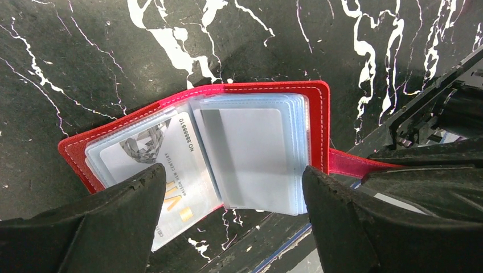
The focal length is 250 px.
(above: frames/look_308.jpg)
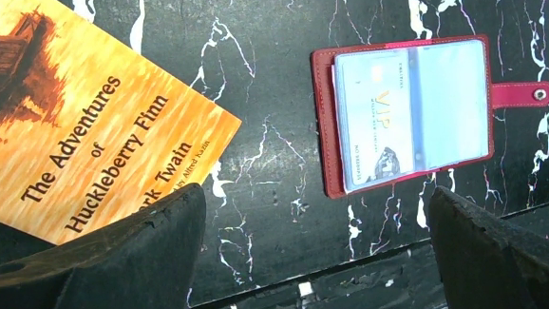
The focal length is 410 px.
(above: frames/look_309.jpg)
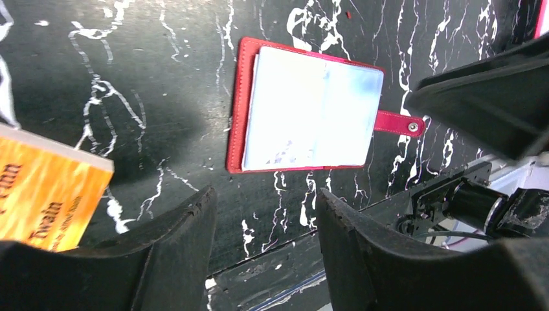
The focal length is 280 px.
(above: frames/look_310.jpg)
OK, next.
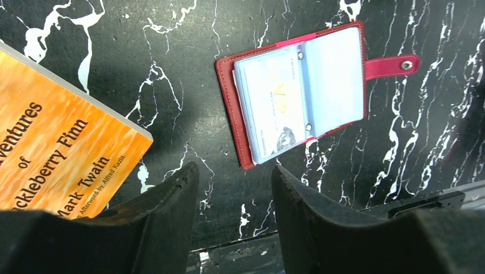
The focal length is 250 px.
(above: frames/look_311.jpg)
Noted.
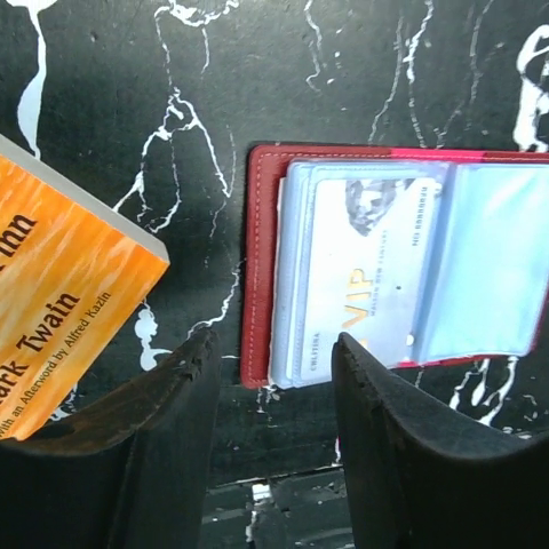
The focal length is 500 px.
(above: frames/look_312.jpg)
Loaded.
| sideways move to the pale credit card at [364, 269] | right by 3.6 centimetres |
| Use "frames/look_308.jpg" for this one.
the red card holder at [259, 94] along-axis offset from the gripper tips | 2.6 centimetres |
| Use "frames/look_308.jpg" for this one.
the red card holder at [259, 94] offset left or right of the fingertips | right by 1.5 centimetres |
